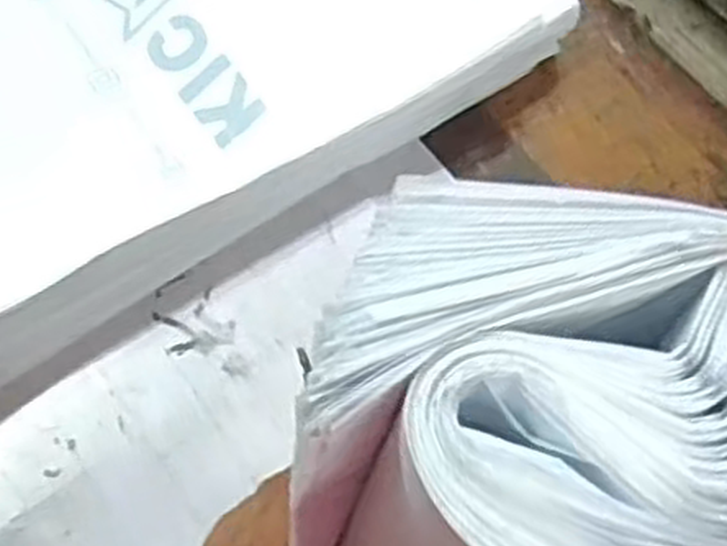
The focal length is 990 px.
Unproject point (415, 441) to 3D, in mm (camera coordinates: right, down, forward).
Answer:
(12, 43, 265)

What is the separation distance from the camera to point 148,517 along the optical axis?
598mm

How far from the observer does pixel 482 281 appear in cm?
28.8

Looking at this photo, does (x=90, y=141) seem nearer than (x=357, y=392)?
No

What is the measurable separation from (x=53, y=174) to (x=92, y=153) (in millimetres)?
30

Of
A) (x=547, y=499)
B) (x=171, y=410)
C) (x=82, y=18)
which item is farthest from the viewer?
(x=82, y=18)

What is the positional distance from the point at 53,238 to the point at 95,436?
0.414ft

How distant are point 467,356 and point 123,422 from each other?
39.2 centimetres

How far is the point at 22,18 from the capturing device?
0.69 metres

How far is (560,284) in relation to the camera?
0.954 ft

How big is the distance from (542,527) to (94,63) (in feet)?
1.72

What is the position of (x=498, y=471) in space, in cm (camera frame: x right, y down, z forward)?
(3.3, 5.0, 26.3)

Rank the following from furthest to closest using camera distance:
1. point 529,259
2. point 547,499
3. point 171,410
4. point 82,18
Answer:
point 82,18 → point 171,410 → point 529,259 → point 547,499

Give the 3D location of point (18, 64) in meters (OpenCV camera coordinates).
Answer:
(-0.246, -0.148, 0.675)

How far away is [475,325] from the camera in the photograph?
0.28 meters

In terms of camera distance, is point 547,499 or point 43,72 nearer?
point 547,499

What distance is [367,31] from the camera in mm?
723

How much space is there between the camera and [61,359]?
2.032 feet

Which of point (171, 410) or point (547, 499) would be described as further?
point (171, 410)

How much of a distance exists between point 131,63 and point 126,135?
0.06 meters

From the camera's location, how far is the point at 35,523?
58.3 centimetres

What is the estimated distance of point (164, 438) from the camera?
61.7 centimetres

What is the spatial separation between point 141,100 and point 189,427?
0.726 ft
